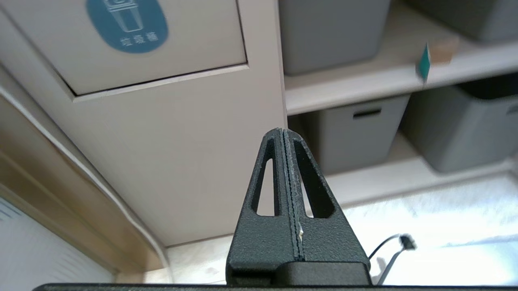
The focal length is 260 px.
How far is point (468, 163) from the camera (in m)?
0.80
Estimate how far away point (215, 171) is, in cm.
60.7
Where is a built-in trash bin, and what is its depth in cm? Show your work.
Pixel: (194, 36)
Opposite edges: (37, 47), (244, 47)
Size in pixels = 244 - 37 = 207 px
Real size ≈ 30.0 cm
Distance from the camera = focal length * real size / size in pixels = 260 * 30.0 / 207 = 37.7 cm
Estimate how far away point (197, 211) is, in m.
0.71
